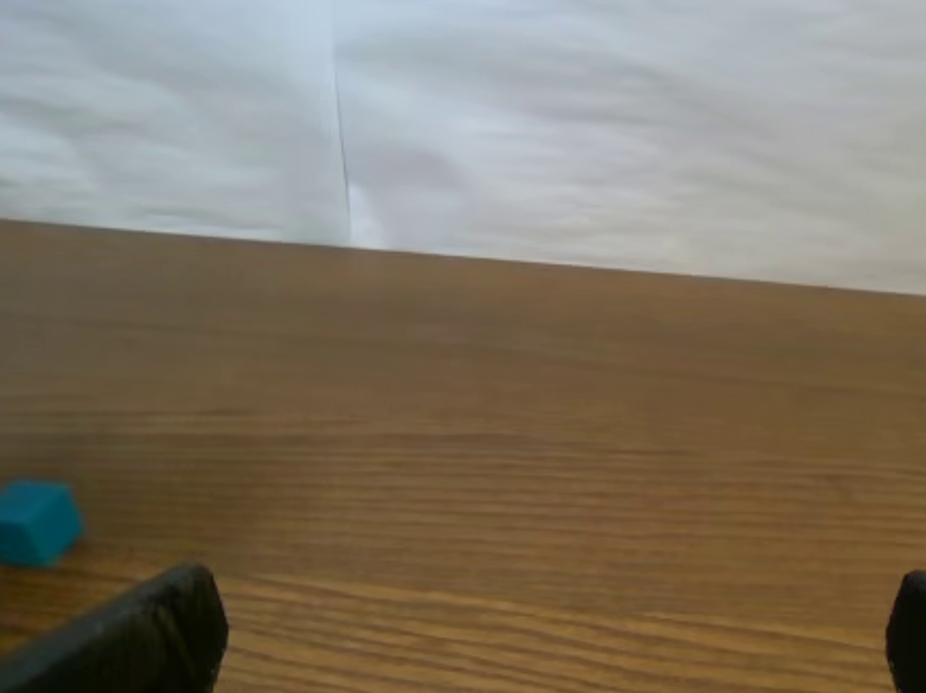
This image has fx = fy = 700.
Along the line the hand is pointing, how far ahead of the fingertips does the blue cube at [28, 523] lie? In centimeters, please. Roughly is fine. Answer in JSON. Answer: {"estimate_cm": 16}
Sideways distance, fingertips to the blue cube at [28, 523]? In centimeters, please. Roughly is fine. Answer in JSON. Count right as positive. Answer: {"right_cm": -23}
